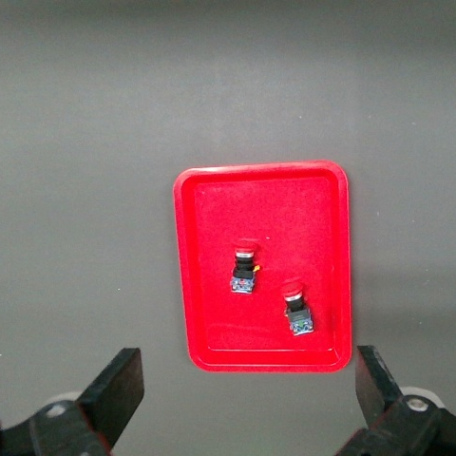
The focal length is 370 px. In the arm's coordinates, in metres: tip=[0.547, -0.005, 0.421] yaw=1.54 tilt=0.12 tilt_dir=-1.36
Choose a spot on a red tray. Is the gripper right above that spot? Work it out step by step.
Red tray: at (288, 208)
Going straight down, the gripper lands at: (299, 239)
Error right in the picture ≈ -0.018 m
Error up in the picture ≈ 0.049 m
Picture right, in the arm's axes = (cos(yaw), sin(yaw)) = (cos(1.54), sin(1.54)) = (0.031, 1.000)
Picture up, in the arm's axes = (-sin(yaw), cos(yaw)) = (-1.000, 0.031)
Move = error right × picture right + error up × picture up = -0.018 × (0.031, 1.000) + 0.049 × (-1.000, 0.031) = (-0.050, -0.016) m
New position = tip + move = (0.547, -0.005) + (-0.050, -0.016) = (0.497, -0.021) m
Length of the move = √((-0.050)² + (-0.016)²) = 0.052 m
Lined up (within 0.02 m)? 0.052 ≥ 0.02, so no
